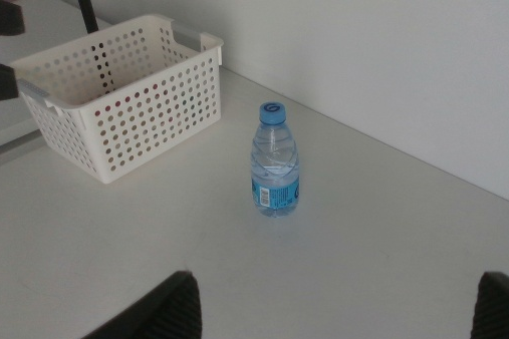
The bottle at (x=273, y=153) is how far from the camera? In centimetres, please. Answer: ~56.8 centimetres
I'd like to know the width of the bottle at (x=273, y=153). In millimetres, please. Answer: ~61 millimetres
